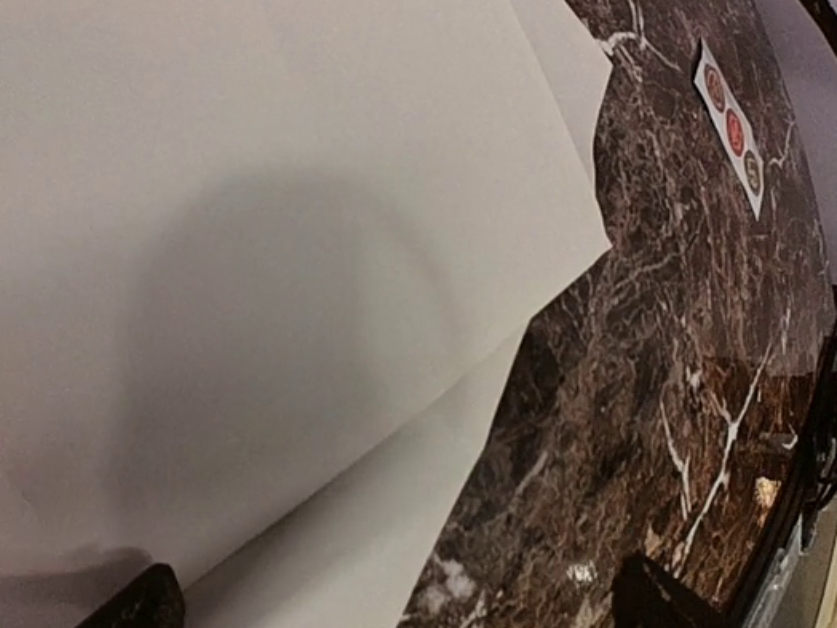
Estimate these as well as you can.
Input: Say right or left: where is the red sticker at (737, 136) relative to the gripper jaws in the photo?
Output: Right.
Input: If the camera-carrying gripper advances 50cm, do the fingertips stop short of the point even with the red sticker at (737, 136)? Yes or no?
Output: No.
